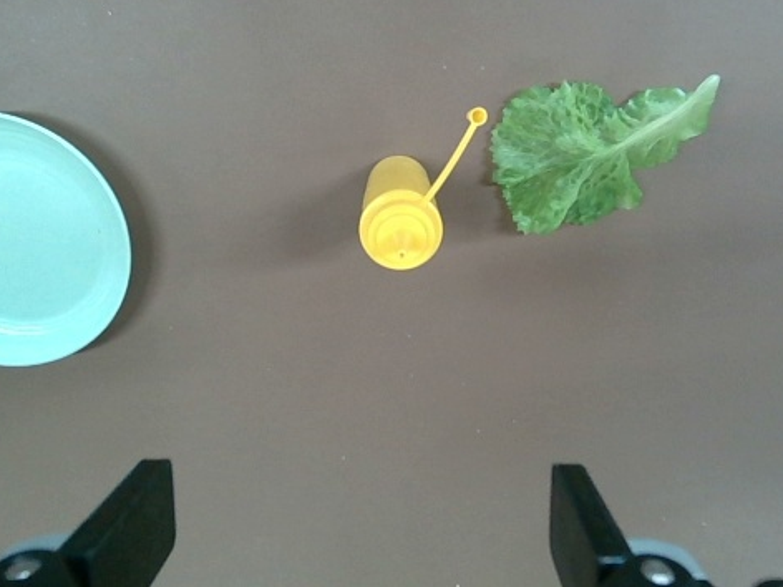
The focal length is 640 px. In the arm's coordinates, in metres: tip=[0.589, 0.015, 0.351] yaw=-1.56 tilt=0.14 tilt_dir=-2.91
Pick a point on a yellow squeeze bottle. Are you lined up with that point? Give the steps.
Yellow squeeze bottle: at (400, 224)
Where the gripper would land: (376, 262)
Offset right in the picture ~ 0.013 m
Offset up in the picture ~ 0.021 m
Picture right, in the arm's axes = (cos(yaw), sin(yaw)) = (cos(-1.56), sin(-1.56)) = (0.011, -1.000)
Picture up, in the arm's axes = (-sin(yaw), cos(yaw)) = (1.000, 0.011)
Move = offset right * picture right + offset up * picture up = 0.013 * (0.011, -1.000) + 0.021 * (1.000, 0.011) = (0.021, -0.013) m
Goal = tip + move = (0.589, 0.015) + (0.021, -0.013) = (0.610, 0.002) m
Distance to move = sqrt(0.021**2 + (-0.013)**2) = 0.025 m
Lined up (within 0.02 m)? 0.025 >= 0.02, so no
